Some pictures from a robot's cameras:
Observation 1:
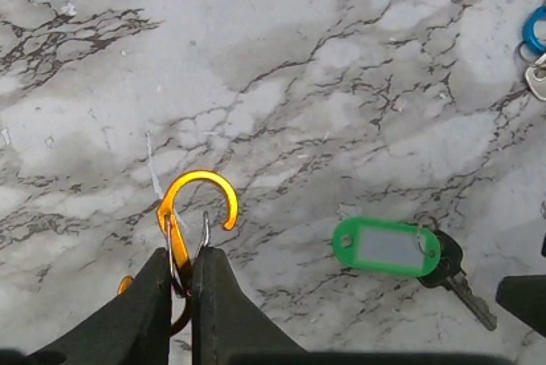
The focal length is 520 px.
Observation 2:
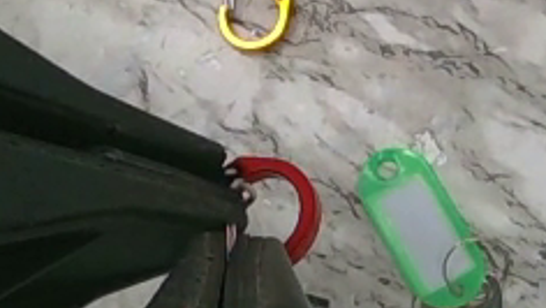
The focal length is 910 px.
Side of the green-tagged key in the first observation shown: right.
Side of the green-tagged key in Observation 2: right.
